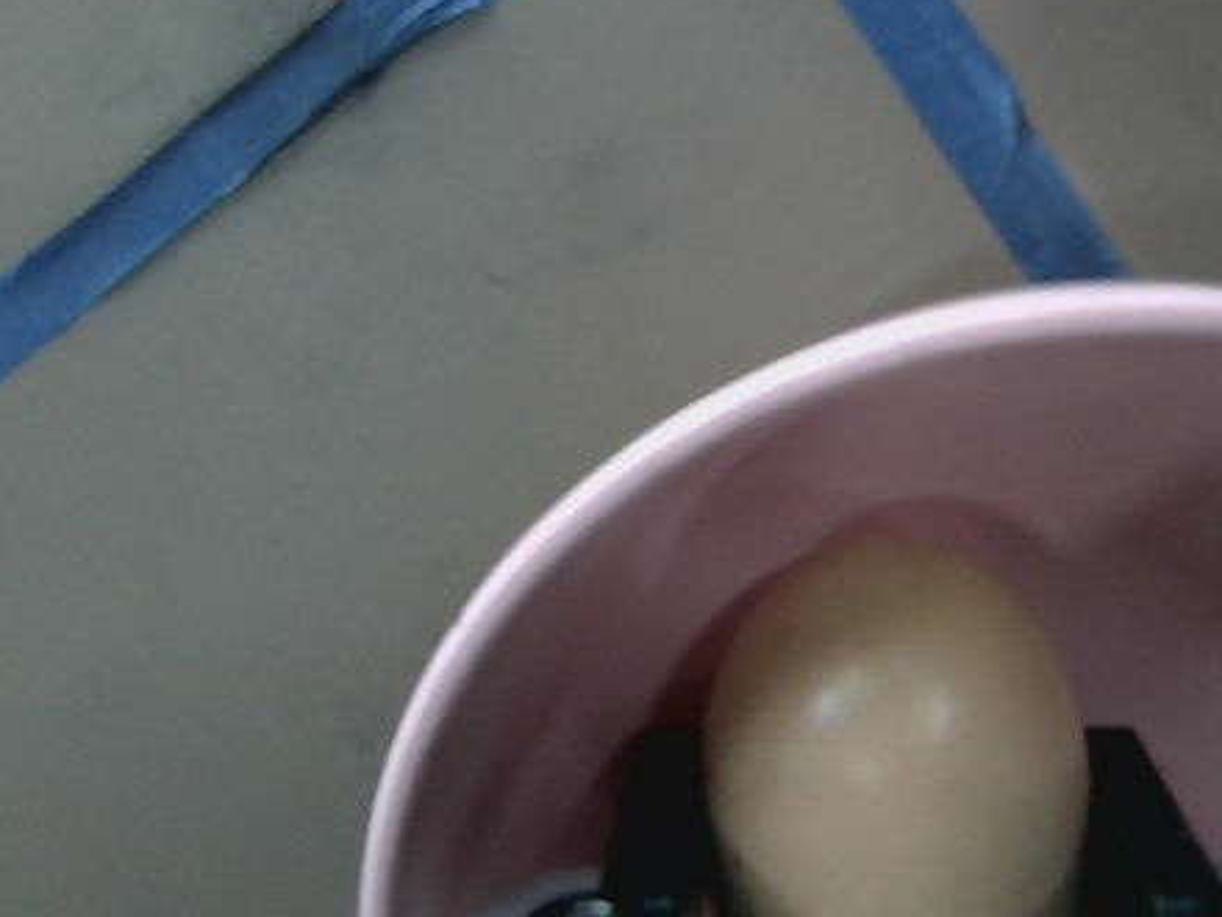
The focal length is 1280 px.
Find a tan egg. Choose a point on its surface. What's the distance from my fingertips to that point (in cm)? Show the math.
Where the fingertips would meet: pixel (884, 804), depth ≈ 16.0 cm
Tan egg: pixel (892, 721), depth ≈ 13.0 cm
Ahead = object depth − fingertip depth = 13.0 − 16.0 = -3.0 cm
Right of the fingertips ≈ -0.1 cm
Down from the fingertips ≈ -2.0 cm
Straight-line distance = √(ahead² + right² + down²) = √((-3.0)² + (-0.1)² + (-2.0)²) = 3.6 cm
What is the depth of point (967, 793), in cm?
12.8
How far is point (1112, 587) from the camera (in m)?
0.151
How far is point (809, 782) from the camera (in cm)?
13.0
